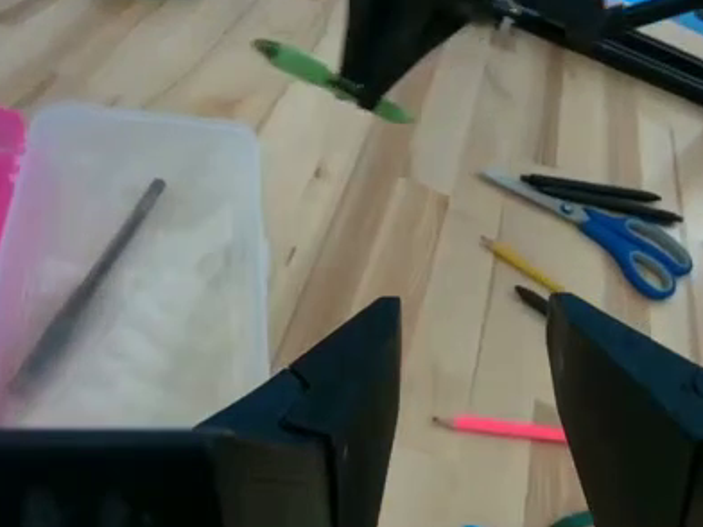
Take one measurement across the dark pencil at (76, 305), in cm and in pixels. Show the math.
Real size: about 15.0 cm
Edges: (21, 389), (161, 179)
Apparent size = sqrt((161 - 21)^2 + (389 - 179)^2) = 252 px
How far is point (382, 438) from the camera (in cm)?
8.6
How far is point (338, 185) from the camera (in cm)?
43.7
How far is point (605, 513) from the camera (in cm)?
8.2
